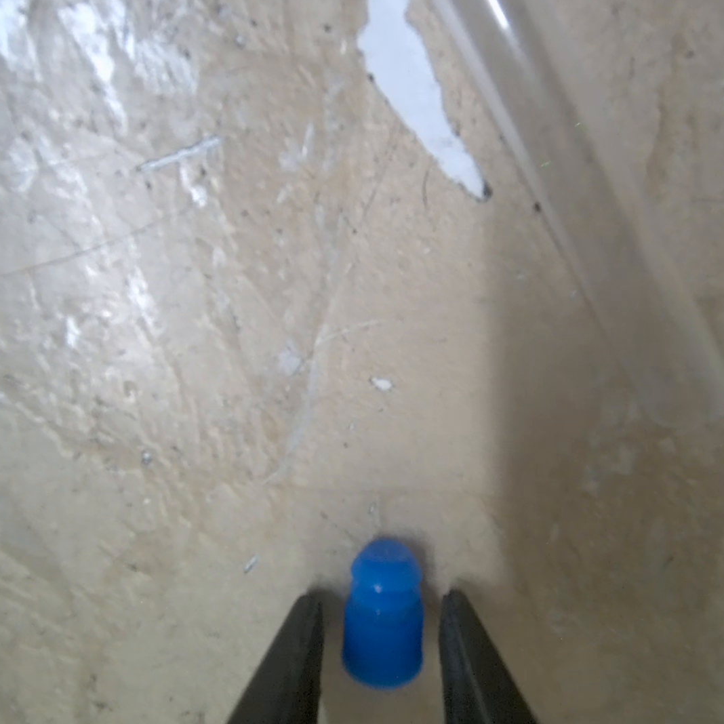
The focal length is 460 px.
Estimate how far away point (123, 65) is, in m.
0.074
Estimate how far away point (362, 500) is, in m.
0.093
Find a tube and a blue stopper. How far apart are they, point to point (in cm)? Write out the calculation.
Tube: at (539, 91), depth: about 8.1 cm
Blue stopper: at (385, 605), depth: about 8.6 cm
Offset across the image: about 9.2 cm
Depth offset = 8.6 - 8.1 = 0.5 cm
Straight-line distance = sqrt(offset across the image^2 + depth offset^2) = sqrt(9.2^2 + 0.5^2) = 9.2 cm
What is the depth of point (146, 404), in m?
0.085
